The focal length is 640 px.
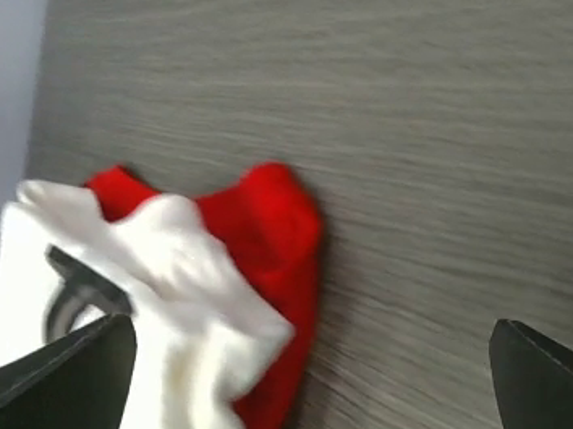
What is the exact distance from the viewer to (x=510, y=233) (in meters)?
0.16

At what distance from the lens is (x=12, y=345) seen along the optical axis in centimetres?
32.3

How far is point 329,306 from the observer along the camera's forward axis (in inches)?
8.55

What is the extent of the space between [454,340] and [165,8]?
0.24 metres

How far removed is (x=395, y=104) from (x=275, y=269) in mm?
71

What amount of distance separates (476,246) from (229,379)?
0.08 meters

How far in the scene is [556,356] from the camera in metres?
0.11

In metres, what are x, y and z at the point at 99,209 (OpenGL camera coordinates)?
(-0.100, 0.002, -0.348)

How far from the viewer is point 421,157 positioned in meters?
0.19

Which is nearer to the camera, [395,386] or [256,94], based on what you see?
[395,386]

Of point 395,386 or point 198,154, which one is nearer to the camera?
point 395,386

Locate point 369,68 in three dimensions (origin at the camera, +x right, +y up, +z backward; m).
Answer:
(0.028, 0.048, -0.214)

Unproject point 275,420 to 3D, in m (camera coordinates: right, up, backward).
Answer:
(-0.004, -0.075, -0.226)

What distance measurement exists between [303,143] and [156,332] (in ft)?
0.29

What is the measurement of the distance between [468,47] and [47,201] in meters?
0.26

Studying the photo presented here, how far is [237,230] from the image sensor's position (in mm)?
252

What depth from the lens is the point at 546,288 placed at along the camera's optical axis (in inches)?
6.08

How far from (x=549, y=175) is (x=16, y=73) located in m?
0.49

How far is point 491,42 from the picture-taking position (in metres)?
0.18

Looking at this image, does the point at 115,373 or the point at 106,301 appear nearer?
the point at 115,373

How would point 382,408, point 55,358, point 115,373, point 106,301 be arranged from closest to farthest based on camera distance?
point 55,358 < point 115,373 < point 382,408 < point 106,301

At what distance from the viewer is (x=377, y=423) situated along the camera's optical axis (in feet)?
0.64

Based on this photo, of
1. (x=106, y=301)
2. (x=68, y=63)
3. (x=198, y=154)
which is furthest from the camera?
(x=68, y=63)
